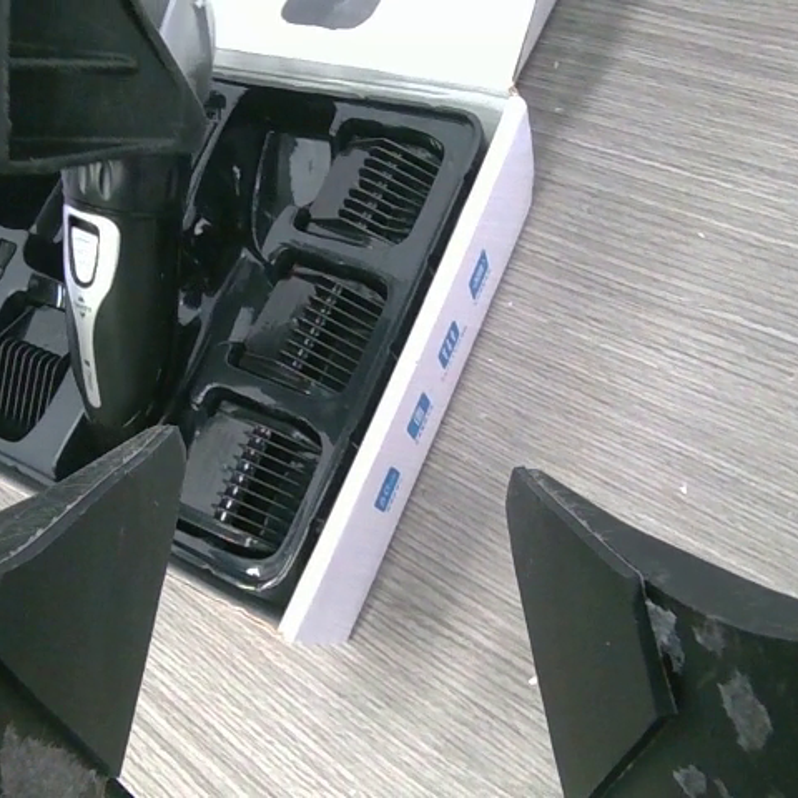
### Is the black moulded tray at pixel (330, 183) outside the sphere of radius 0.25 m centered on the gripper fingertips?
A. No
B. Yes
A. No

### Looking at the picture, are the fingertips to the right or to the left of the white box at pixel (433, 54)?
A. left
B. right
A. left

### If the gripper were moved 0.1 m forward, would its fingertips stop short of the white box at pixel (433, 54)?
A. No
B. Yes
B. Yes

